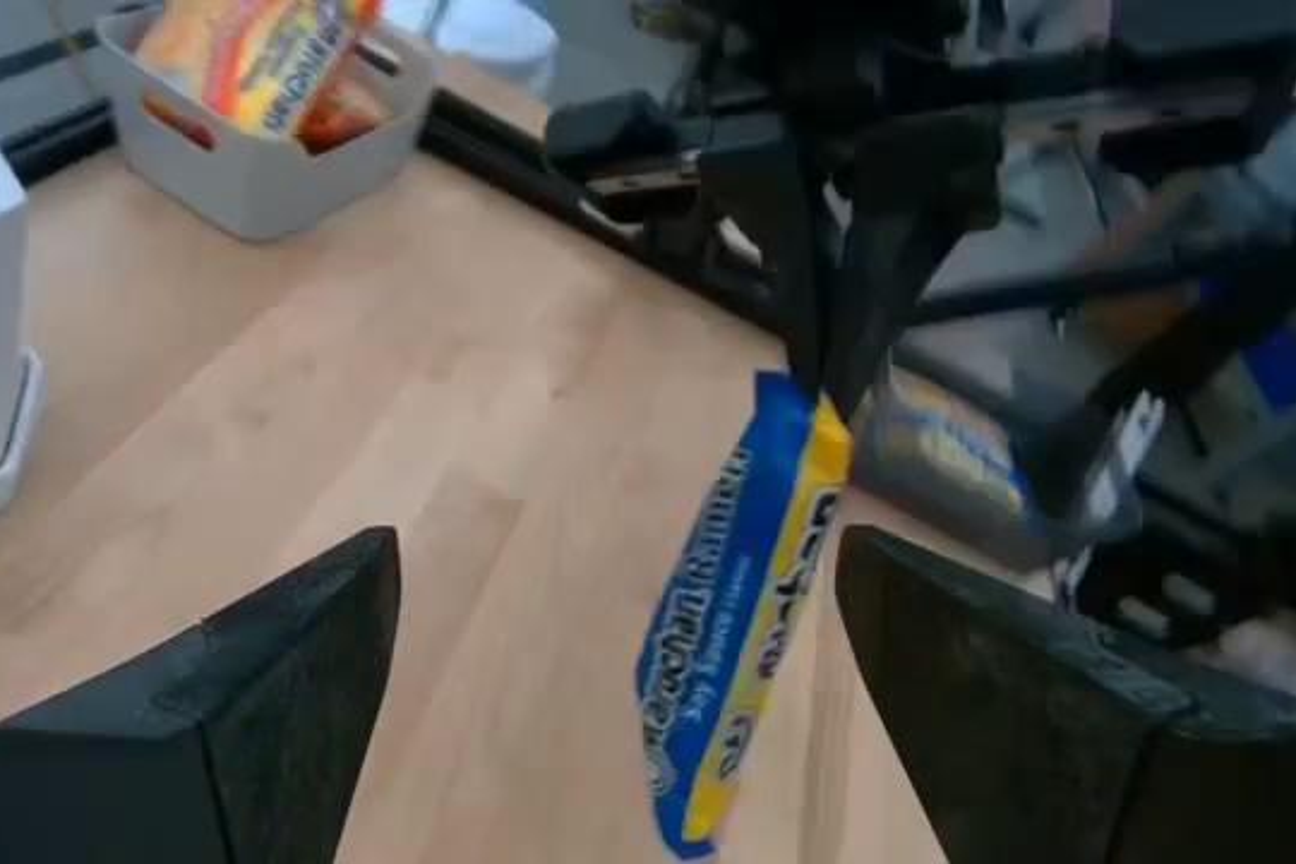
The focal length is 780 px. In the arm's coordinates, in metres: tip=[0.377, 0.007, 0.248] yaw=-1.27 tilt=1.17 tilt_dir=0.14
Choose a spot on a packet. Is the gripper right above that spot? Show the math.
Packet: pixel (740, 627)
Going straight down, the gripper lands: below the picture
Error right in the picture ~ 0.068 m
Error up in the picture ~ 0.047 m
Picture right, in the arm's axes = (cos(yaw), sin(yaw)) = (cos(-1.27), sin(-1.27)) = (0.296, -0.955)
Picture up, in the arm's axes = (-sin(yaw), cos(yaw)) = (0.955, 0.296)
Move = error right * picture right + error up * picture up = 0.068 * (0.296, -0.955) + 0.047 * (0.955, 0.296) = (0.065, -0.051) m
Target = tip + move = (0.377, 0.007) + (0.065, -0.051) = (0.442, -0.044) m
Length of the move = sqrt(0.065**2 + (-0.051)**2) = 0.083 m
Lined up (within 0.02 m)? 0.083 >= 0.02, so no
